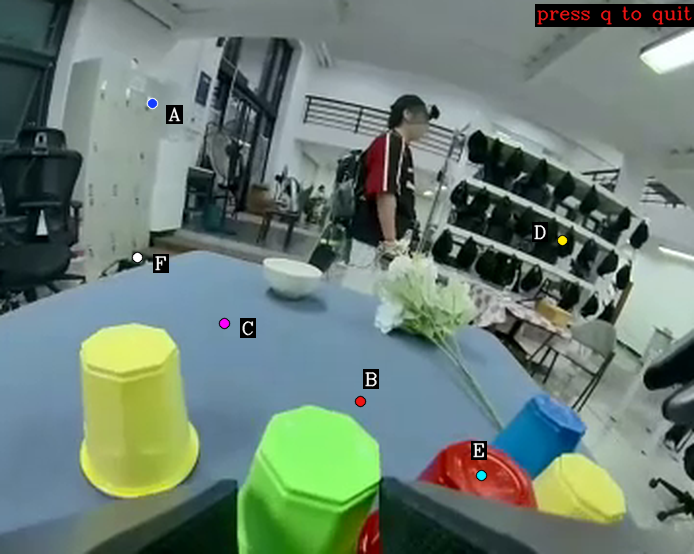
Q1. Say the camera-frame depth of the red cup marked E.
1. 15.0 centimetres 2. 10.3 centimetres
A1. 2.

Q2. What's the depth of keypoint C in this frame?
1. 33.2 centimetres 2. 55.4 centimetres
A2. 1.

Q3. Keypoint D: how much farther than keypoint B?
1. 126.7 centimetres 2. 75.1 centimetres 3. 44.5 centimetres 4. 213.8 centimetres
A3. 4.

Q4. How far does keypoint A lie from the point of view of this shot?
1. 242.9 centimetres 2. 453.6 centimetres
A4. 1.

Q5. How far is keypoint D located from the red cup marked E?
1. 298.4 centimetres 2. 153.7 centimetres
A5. 1.

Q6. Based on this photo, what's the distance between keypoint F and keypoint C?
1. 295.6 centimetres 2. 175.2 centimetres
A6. 1.

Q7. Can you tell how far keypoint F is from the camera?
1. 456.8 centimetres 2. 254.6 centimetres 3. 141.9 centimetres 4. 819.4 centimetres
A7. 2.

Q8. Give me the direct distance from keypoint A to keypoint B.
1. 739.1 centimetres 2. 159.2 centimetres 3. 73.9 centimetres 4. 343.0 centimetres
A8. 4.

